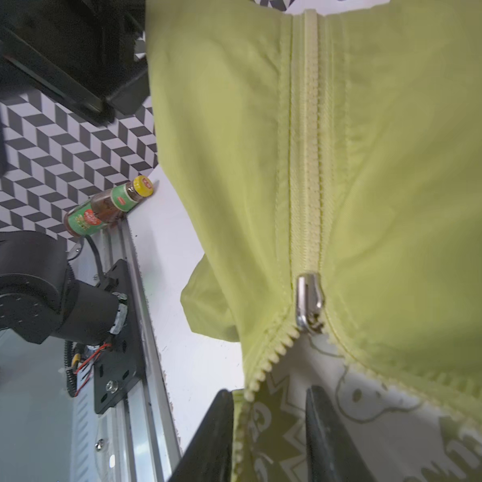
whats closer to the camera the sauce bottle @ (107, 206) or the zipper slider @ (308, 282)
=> zipper slider
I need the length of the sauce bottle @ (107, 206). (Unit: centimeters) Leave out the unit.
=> 18.1
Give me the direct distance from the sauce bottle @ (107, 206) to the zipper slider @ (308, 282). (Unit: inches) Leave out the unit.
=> 18.6
